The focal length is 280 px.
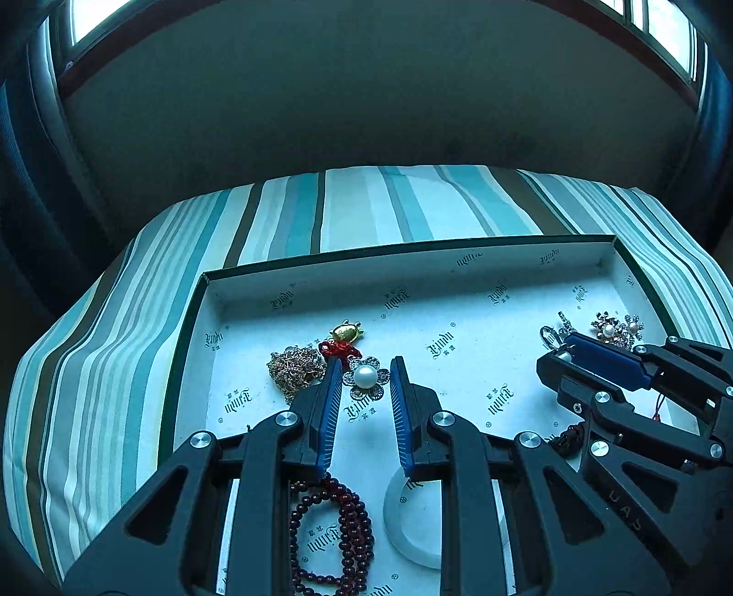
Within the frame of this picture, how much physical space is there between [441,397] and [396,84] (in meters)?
0.538

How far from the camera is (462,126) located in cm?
49.9

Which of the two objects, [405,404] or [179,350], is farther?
[179,350]

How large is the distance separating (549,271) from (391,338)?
0.457 feet

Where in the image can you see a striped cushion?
(115,321)

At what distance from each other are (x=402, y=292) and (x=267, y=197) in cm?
22.4

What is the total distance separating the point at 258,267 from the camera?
6.62 inches

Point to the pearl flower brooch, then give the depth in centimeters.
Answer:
[366, 378], 11.9 centimeters

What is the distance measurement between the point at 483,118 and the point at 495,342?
553 mm

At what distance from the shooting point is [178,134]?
42.0 cm

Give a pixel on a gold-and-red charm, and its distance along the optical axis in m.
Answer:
[343,339], 0.162 m

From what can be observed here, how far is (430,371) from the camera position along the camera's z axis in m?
0.153

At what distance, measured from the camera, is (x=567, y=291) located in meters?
0.181

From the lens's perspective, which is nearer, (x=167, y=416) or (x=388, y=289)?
(x=167, y=416)

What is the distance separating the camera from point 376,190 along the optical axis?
27.6 centimetres

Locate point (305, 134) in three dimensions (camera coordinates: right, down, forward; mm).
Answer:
(-123, -327, 488)

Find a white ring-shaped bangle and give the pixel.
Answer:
(412, 527)

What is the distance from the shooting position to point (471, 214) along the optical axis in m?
0.245

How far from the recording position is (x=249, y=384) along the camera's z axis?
0.503 feet

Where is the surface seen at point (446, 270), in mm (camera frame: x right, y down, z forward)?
(53, -18, 183)

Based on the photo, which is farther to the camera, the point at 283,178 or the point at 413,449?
the point at 283,178
